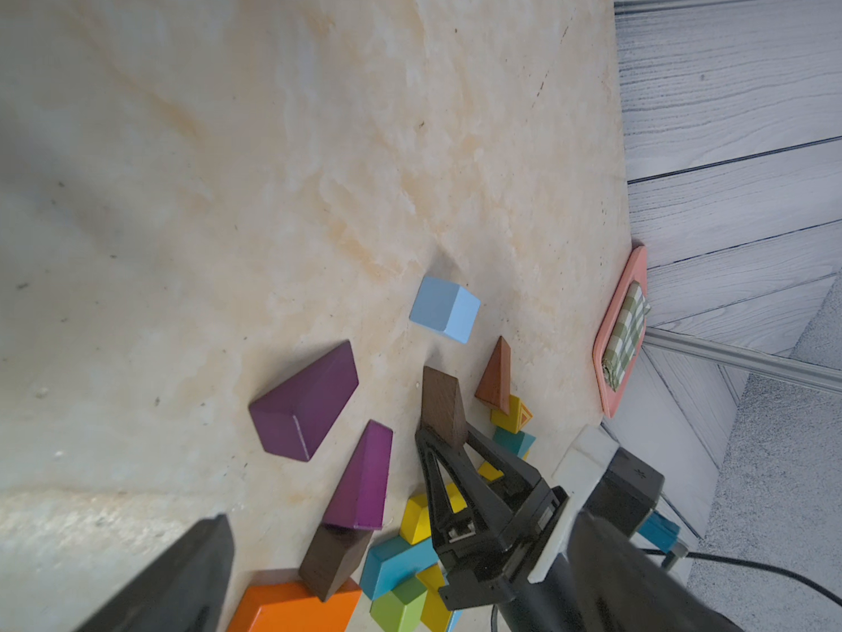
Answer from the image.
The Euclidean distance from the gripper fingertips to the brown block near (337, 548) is 15 cm.
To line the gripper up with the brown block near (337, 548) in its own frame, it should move 3 cm to the left and 12 cm down.
